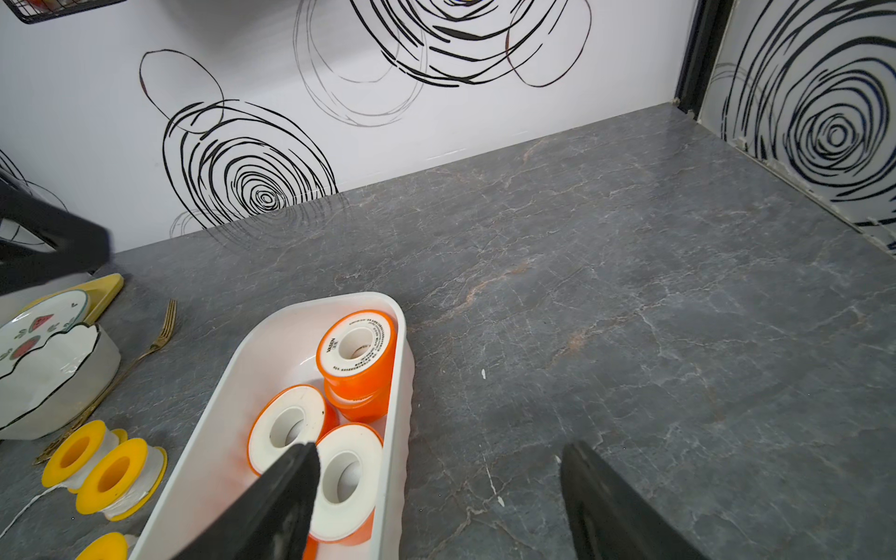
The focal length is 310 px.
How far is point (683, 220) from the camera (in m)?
0.33
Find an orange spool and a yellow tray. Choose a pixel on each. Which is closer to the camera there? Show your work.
Orange spool: at (356, 348), depth ≈ 27.4 cm
Yellow tray: at (101, 288), depth ≈ 56.0 cm
Compare the depths: 27.4 < 56.0
Closer to the camera: orange spool
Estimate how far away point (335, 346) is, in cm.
27.1
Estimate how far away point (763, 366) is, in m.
0.23
